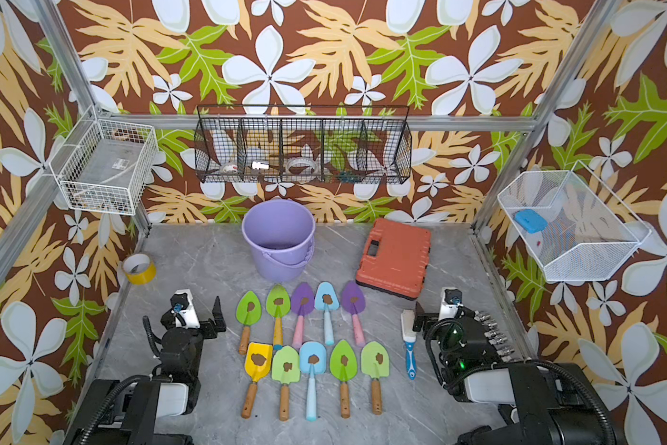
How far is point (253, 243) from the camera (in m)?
0.94
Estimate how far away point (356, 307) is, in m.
1.03
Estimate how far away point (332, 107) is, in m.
0.92
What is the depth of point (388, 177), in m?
1.15
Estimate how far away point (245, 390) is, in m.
0.87
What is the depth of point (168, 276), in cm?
109.8
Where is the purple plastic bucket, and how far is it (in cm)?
(283, 247), 94.0 cm
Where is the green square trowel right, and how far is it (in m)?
(375, 361), 0.918 m
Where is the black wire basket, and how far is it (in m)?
(359, 145), 0.981 m
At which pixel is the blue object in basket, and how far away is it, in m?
(530, 219), 0.874 m
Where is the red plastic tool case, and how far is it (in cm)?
(394, 258), 105.9 cm
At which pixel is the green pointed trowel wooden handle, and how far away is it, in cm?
(343, 362), 91.2 cm
